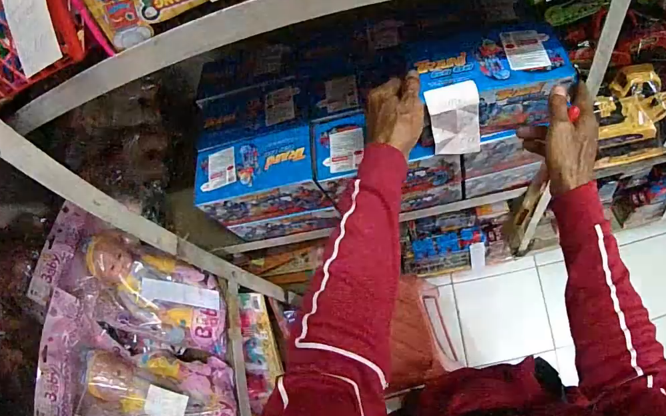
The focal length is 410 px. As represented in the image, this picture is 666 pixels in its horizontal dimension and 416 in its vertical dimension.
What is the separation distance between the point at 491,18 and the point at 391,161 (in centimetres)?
41.5

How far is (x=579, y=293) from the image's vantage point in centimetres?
34.2

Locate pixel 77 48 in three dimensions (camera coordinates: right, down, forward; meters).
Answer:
(-0.255, -0.141, 0.316)

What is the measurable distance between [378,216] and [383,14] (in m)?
0.454

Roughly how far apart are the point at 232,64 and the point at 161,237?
35.6 cm

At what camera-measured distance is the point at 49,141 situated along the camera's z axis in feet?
3.022

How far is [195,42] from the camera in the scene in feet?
1.061

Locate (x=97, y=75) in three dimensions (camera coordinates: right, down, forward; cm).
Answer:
(-24.6, -12.4, 35.1)

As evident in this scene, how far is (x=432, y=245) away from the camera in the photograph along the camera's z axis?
1101mm

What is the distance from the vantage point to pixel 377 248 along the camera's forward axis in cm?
39.7

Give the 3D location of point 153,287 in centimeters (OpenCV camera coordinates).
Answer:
(-34.0, 14.8, 70.7)

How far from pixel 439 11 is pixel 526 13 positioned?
0.164 meters

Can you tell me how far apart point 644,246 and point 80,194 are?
1.543 meters

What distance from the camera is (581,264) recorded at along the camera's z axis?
0.338 metres

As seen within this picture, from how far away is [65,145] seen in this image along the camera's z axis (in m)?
0.906

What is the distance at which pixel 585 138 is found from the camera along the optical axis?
0.346 metres

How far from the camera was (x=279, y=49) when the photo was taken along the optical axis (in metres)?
0.727
